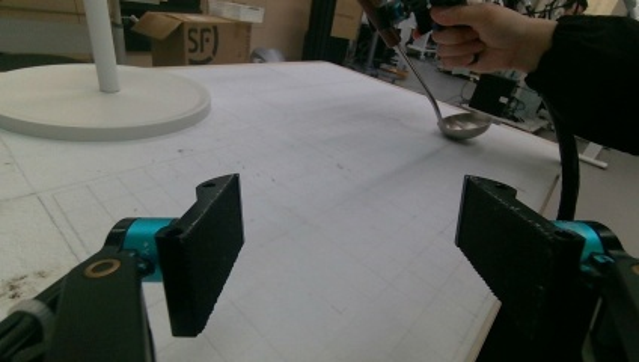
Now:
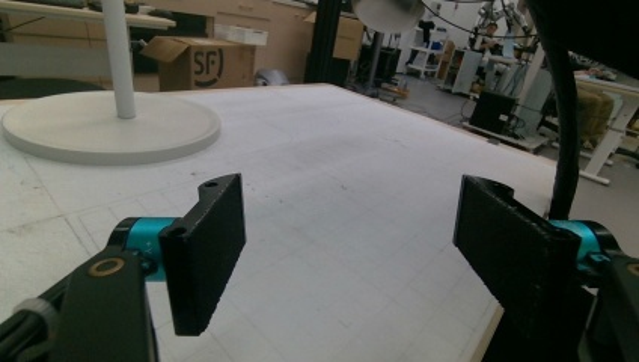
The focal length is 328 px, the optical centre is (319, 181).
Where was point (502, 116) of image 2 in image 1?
[502, 98]
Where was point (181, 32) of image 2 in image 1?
[174, 7]
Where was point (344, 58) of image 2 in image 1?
[342, 37]
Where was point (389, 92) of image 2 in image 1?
[388, 73]
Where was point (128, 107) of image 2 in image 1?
[111, 81]
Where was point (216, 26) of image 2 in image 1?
[210, 2]
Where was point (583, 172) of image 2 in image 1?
[582, 156]
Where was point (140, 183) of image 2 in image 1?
[123, 160]
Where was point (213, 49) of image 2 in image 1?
[207, 25]
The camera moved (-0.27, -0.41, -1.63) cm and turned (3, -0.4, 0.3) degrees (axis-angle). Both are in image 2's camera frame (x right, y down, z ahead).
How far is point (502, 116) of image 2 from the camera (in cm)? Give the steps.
In image 1: (502, 98)
Lens distortion: small
Without the rotation = (502, 98) rotated by (-3, 0.4, -0.3) degrees = (502, 115)
Parallax in y = 115 − 116 = -1 px, too small to triangulate
Depth ≈ 301.7 cm
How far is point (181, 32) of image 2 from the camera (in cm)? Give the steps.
In image 1: (174, 7)
Lens distortion: small
Without the rotation = (174, 7) rotated by (-3, 0.4, -0.3) degrees = (180, 30)
Parallax in y = 30 − 32 = -2 px, too small to triangulate
Depth ≈ 213.4 cm
